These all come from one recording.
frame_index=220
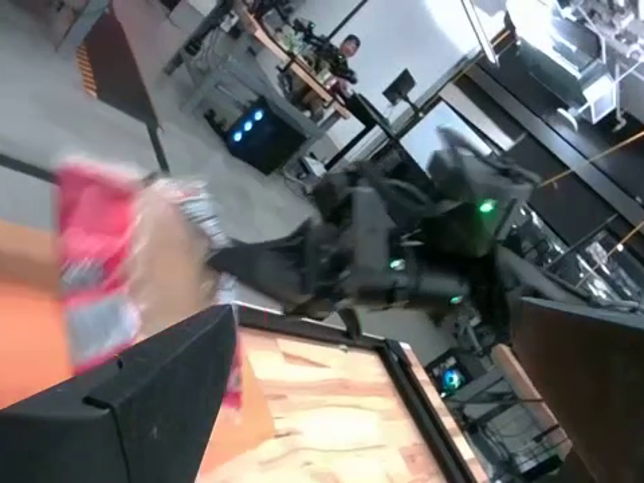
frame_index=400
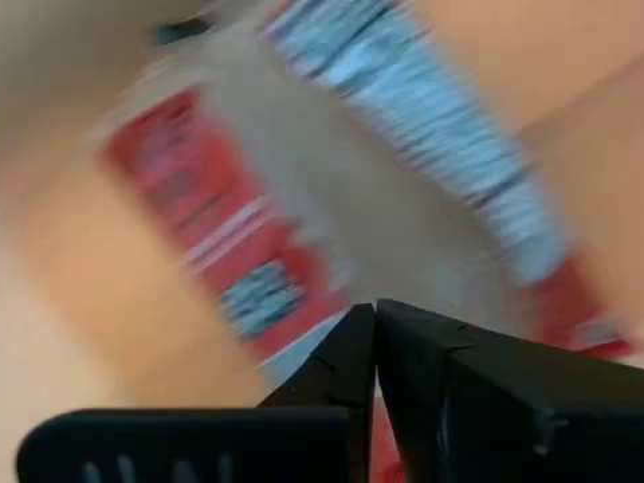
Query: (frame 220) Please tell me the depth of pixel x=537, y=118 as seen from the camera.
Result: I'd estimate 4.36 m.
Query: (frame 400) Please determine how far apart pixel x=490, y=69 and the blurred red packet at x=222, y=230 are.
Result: Close to 0.10 m.
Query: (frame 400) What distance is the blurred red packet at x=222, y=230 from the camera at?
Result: It's about 0.14 m away.
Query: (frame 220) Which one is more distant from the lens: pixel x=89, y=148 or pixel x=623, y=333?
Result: That's pixel x=89, y=148.
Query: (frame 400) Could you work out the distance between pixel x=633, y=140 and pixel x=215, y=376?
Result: ~0.16 m
